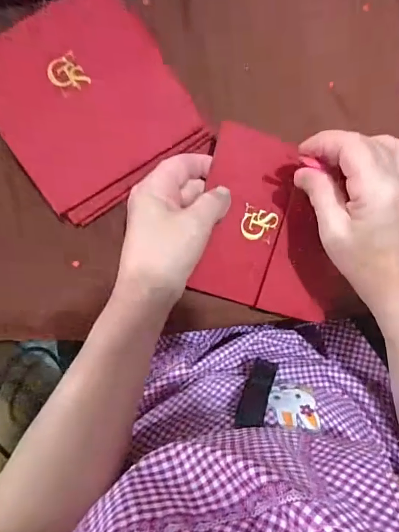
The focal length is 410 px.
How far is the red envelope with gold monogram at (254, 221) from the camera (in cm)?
35.2
